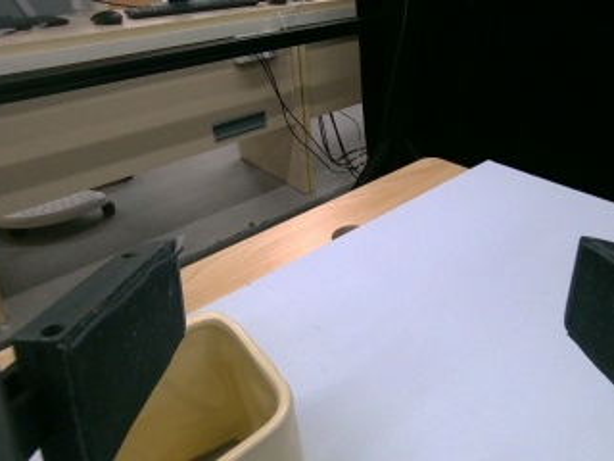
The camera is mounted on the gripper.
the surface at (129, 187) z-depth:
200 centimetres
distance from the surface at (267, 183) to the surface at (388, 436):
172 centimetres
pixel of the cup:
(238, 383)
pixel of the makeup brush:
makeup brush not found
